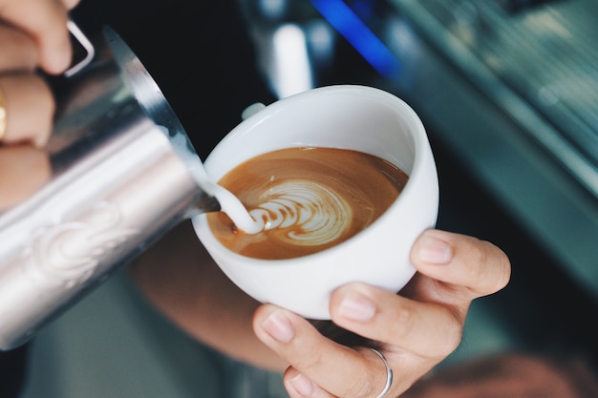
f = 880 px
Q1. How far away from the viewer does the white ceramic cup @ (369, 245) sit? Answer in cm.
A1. Approximately 32 cm

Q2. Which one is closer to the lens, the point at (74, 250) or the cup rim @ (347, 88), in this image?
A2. The point at (74, 250)

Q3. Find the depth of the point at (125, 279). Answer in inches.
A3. Approximately 18 in

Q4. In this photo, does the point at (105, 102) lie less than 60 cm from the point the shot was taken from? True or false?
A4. True

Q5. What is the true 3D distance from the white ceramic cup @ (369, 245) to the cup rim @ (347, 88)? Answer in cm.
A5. Approximately 9 cm

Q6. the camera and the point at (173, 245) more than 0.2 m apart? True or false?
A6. True

